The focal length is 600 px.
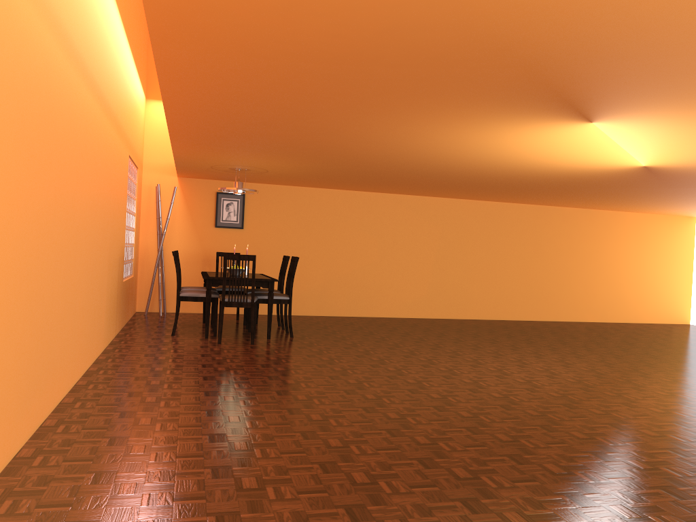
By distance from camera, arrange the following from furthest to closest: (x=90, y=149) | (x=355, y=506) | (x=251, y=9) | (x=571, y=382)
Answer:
(x=571, y=382), (x=90, y=149), (x=251, y=9), (x=355, y=506)

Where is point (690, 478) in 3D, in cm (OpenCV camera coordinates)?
(141, 89, 248)

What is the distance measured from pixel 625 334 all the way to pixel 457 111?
547 centimetres

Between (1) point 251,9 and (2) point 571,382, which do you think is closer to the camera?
(1) point 251,9

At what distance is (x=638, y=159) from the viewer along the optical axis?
477cm

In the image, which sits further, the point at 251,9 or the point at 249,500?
the point at 251,9

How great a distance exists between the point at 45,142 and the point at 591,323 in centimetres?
812

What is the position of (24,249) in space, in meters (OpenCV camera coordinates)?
(-1.26, -0.04, 2.35)

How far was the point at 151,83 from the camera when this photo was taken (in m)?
7.51

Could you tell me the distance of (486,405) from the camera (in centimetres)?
355

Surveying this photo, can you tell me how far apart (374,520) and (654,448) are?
166 cm

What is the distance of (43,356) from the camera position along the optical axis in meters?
2.75

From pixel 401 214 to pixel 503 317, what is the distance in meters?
2.17

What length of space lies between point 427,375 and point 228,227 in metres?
4.19

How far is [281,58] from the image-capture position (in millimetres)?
2706

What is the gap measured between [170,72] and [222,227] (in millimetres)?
4808

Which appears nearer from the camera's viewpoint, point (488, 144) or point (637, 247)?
point (488, 144)

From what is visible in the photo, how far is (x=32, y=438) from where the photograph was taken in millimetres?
2561

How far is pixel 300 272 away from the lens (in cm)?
804

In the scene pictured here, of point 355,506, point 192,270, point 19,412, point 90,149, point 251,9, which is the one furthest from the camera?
point 192,270

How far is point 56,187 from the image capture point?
2.85 meters

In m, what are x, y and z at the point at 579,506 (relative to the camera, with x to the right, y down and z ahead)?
(0.82, 0.87, 2.13)

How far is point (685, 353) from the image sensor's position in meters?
6.19
